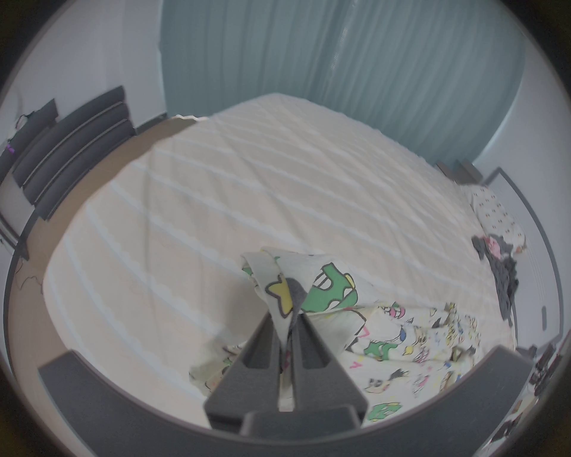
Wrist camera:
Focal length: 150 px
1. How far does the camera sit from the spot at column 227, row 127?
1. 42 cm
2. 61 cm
1
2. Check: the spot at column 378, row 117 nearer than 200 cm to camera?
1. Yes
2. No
1
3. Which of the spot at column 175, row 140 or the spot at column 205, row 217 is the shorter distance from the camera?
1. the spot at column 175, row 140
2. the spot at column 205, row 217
2
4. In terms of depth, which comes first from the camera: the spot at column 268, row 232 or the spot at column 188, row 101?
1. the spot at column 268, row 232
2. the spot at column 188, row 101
1
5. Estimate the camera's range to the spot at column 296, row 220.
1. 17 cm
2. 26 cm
2
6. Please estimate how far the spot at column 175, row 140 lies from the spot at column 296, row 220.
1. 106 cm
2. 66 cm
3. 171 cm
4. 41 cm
4
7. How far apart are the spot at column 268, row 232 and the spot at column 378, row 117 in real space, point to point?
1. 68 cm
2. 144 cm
2
